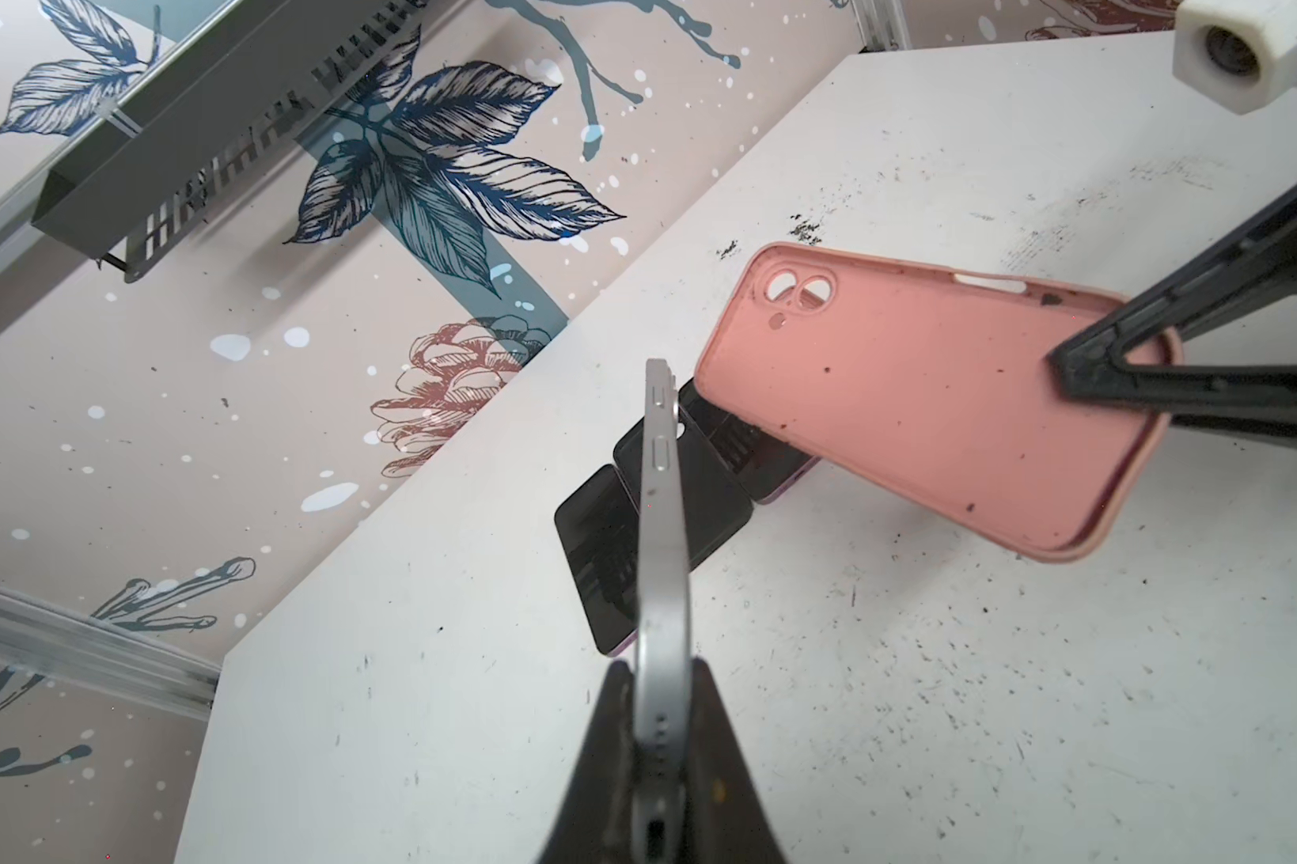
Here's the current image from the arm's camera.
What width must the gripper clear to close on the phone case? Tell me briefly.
77 mm or so.
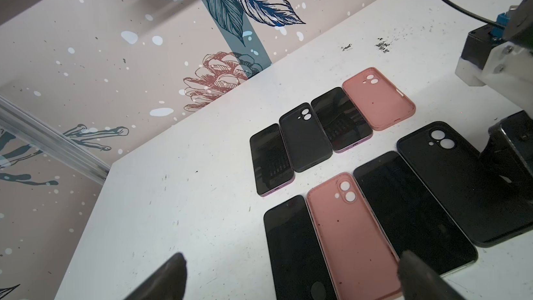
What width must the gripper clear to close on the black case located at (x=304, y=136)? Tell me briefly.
78 mm or so.
